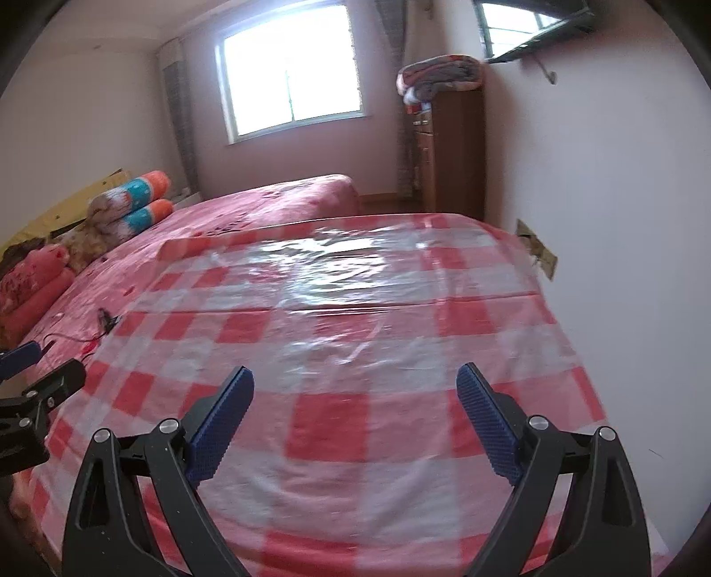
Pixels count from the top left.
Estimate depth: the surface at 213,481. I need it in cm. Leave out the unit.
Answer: 14.0
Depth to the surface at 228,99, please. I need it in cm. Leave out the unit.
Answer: 209.0
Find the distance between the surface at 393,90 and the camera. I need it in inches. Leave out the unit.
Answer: 75.4
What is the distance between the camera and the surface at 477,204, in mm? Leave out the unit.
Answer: 1425
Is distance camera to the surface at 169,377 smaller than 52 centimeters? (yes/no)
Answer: Yes.
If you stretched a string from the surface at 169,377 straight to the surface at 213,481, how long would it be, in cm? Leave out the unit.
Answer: 13.4
